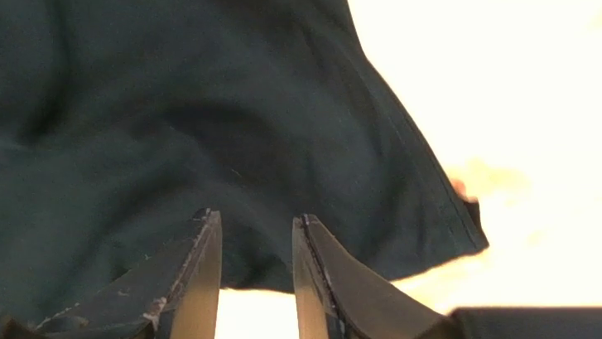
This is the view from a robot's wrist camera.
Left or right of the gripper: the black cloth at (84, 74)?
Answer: left
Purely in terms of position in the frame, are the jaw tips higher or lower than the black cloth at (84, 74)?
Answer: lower
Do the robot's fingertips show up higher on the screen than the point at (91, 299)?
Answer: yes
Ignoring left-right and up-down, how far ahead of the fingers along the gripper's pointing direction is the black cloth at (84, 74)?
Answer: around 12.1 cm
